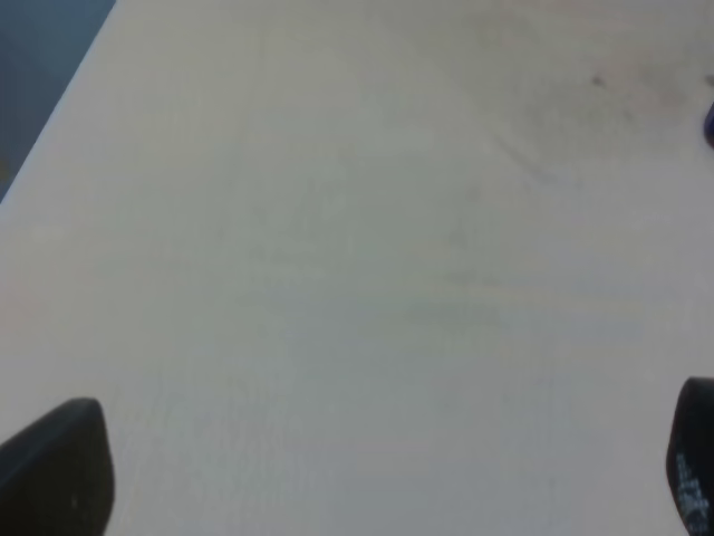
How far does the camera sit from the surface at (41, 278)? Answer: about 38.8 centimeters
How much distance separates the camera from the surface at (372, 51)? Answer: about 50.2 centimeters
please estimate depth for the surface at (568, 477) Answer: about 34.6 centimeters
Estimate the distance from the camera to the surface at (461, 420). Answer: about 35.8 centimeters
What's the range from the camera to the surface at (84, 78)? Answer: about 47.0 centimeters
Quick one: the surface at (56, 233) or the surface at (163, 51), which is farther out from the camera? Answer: the surface at (163, 51)
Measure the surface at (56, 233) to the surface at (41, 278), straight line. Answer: about 3.1 centimeters
